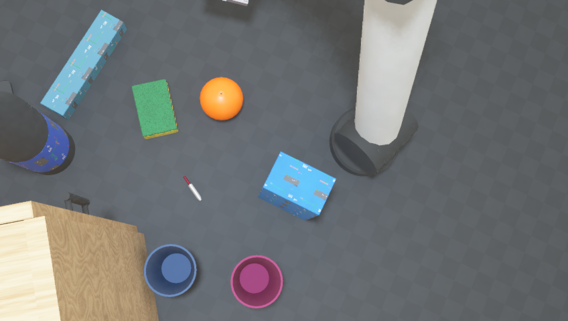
Question: depth from camera for the box @ [297, 187]
1. 894 mm 2. 517 mm 3. 1547 mm 4. 2675 mm
Answer: 1. 894 mm

Question: How far apart, point to point, are pixel [375, 200] and the box @ [297, 187]?
1. 238 mm 2. 517 mm
Answer: 1. 238 mm

Question: I want to know how far the sponge @ [155, 109] is from the camera.
1. 1567 mm 2. 2361 mm 3. 1040 mm
Answer: 3. 1040 mm

Question: From the camera, how far is the cup @ [256, 281]?
1. 1036 mm 2. 3227 mm 3. 1829 mm 4. 5695 mm
Answer: 1. 1036 mm

Question: Guess how far pixel [265, 168] is from the lens.
1. 392 mm 2. 1071 mm 3. 648 mm 4. 237 mm
Answer: 2. 1071 mm

Question: i need the depth for the plug @ [193, 189]
1. 3417 mm 2. 1046 mm 3. 1890 mm 4. 6177 mm
Answer: 2. 1046 mm

Question: I need the actual distance from the plug @ [193, 189] to the sponge @ [155, 109], not the on-screen one.
1. 155 mm 2. 337 mm 3. 71 mm
Answer: 1. 155 mm

